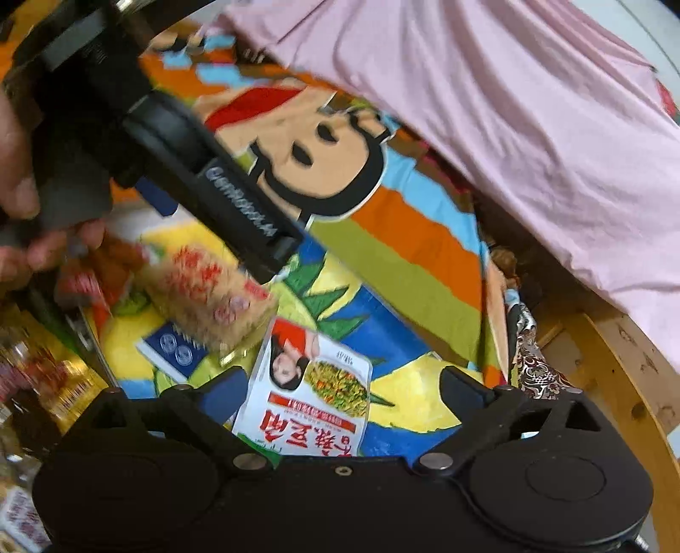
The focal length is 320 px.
Operator: Which is at less depth: pixel [243, 159] or pixel [354, 95]?
Robot: pixel [243, 159]
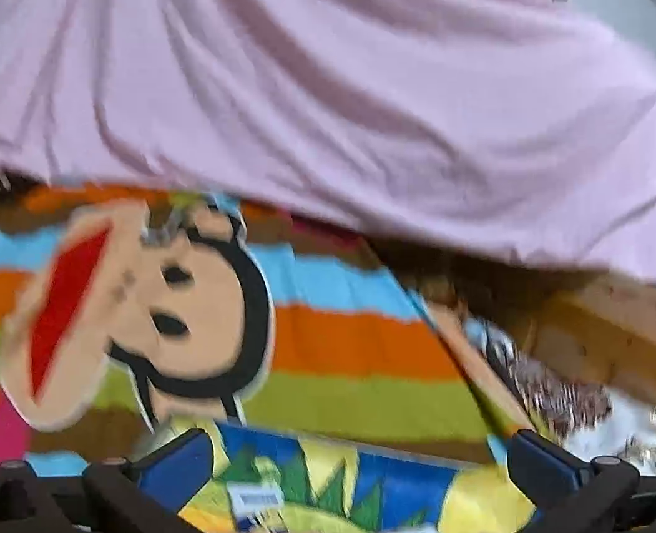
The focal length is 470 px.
Operator: Which is at less depth: pixel [517, 85] or pixel [356, 487]?
Robot: pixel [356, 487]
